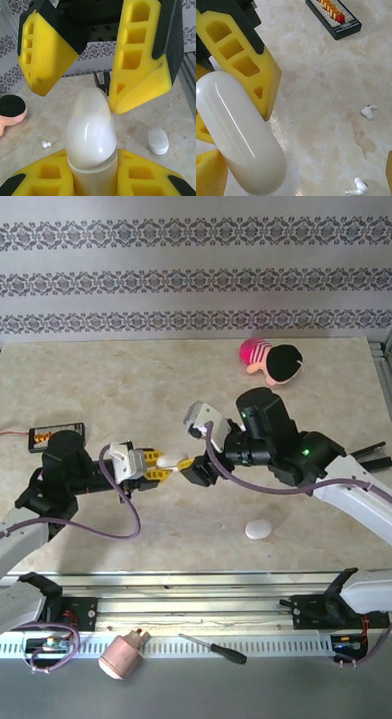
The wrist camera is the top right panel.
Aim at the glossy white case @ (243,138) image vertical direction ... up
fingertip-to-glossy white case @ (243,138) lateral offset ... left 1 inch
